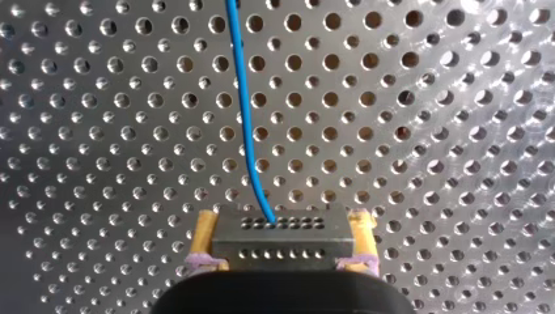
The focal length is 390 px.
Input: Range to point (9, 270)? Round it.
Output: 29 cm.
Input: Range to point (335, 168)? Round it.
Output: 23 cm.
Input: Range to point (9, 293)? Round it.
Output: 30 cm.
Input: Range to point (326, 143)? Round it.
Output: 23 cm.
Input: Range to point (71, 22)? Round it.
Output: 22 cm.
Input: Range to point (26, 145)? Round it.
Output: 25 cm.
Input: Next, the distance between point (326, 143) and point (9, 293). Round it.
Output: 27 cm.
